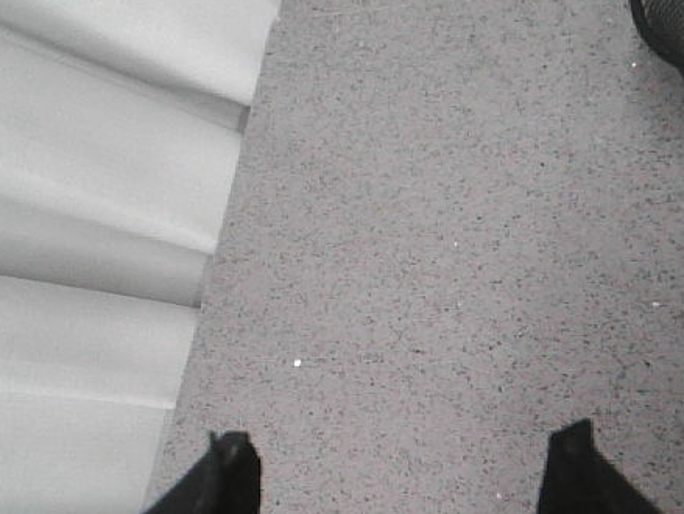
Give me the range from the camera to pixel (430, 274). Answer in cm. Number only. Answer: 44.0
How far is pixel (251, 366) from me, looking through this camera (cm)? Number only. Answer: 50.4
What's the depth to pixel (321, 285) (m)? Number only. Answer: 0.487
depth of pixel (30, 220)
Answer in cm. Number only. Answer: 47.0
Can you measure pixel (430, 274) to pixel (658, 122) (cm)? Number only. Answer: 14.7
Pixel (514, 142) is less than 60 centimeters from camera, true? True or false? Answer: true
